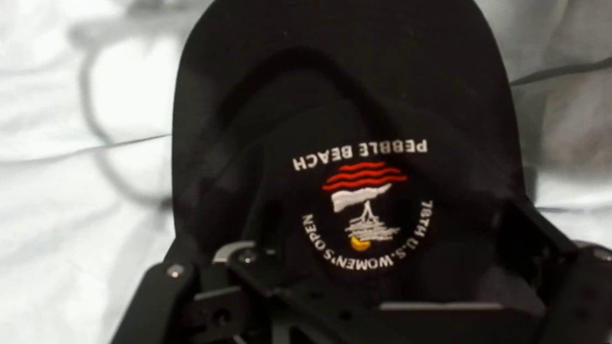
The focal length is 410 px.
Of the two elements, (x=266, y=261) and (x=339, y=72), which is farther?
(x=339, y=72)

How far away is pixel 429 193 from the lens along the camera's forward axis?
0.155 m

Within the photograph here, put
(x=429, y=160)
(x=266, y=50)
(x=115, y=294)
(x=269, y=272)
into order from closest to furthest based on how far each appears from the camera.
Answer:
(x=269, y=272)
(x=429, y=160)
(x=266, y=50)
(x=115, y=294)

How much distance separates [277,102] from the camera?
0.563 feet

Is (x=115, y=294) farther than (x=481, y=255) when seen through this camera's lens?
Yes

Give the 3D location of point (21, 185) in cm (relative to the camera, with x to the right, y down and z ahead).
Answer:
(-14.6, 0.7, 21.5)

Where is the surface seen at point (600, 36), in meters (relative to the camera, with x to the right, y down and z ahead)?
(0.139, -0.064, 0.188)

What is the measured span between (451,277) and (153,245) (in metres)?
0.146

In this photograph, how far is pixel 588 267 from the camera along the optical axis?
0.105m

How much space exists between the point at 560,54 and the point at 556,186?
6.4cm

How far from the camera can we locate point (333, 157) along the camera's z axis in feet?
0.510

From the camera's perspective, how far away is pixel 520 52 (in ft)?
0.631

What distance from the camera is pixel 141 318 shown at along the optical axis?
9.1cm

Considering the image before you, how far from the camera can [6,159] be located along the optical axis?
0.215 meters

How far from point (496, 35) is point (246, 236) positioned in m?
0.150

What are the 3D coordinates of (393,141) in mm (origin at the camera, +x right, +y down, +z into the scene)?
(33, -12, 154)

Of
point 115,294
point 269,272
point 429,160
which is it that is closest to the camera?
point 269,272

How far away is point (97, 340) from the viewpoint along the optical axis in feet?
0.725

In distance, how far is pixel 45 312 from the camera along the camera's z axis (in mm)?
221

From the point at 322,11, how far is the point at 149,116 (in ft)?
0.332

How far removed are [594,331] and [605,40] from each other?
168 mm

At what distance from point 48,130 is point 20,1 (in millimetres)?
64

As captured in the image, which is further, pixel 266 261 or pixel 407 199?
pixel 407 199
